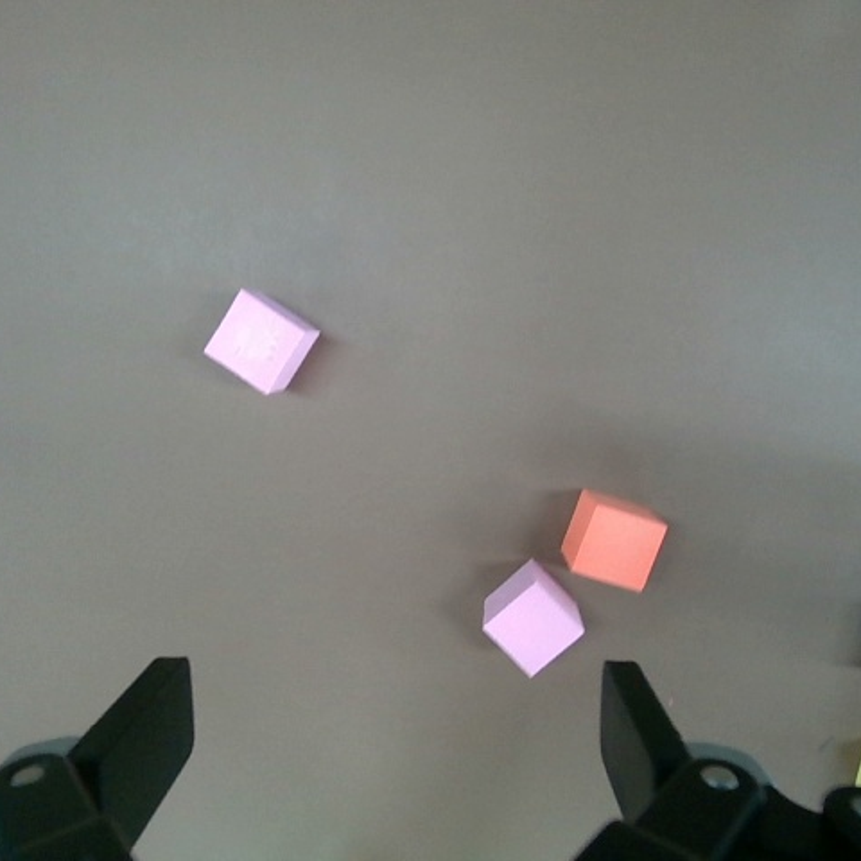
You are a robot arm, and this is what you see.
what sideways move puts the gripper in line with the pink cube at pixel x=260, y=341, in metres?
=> Roughly 0.13 m to the left for the pink cube at pixel x=260, y=341.
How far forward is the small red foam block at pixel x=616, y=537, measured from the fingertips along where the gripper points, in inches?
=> Around 16 in forward.
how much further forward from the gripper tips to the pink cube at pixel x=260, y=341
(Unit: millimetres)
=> The pink cube at pixel x=260, y=341: 406 mm.
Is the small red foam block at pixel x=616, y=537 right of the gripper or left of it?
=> Right for the small red foam block at pixel x=616, y=537.
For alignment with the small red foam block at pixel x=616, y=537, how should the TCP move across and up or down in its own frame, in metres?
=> Aligning the claw with the small red foam block at pixel x=616, y=537 in the gripper's own frame takes 0.15 m to the right and 0.05 m down.
